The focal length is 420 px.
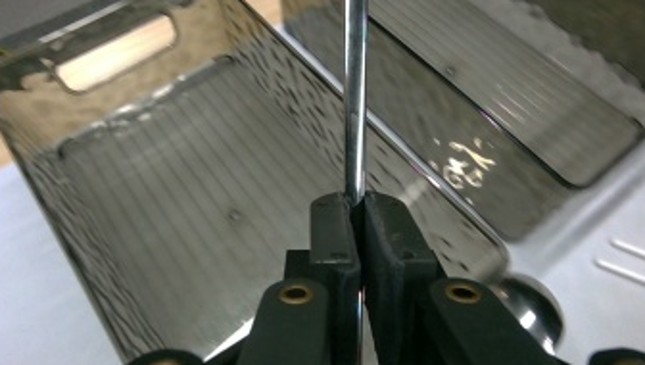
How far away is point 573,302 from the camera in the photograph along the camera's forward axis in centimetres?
24.5

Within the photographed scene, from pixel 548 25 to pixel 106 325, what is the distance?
355 millimetres

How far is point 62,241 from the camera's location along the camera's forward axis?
0.593 ft

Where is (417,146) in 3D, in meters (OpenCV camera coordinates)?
(0.065, -0.024, 0.286)

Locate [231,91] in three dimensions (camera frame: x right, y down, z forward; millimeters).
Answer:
(-70, -70, 323)

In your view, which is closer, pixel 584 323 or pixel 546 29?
pixel 584 323

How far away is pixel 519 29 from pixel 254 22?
0.223 metres

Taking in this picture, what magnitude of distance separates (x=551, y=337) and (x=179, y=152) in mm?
263

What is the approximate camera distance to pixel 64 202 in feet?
0.752

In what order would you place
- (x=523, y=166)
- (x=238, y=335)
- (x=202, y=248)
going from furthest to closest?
(x=202, y=248) → (x=238, y=335) → (x=523, y=166)

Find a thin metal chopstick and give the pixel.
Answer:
(354,83)

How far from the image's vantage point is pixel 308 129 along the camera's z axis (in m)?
0.291

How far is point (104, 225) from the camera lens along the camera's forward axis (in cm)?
26.9

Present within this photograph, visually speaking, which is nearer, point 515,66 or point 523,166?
point 523,166

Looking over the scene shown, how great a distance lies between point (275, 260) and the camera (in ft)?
0.840

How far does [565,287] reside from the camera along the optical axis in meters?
0.250

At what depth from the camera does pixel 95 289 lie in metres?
0.176

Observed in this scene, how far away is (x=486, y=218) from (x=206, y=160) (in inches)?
7.56
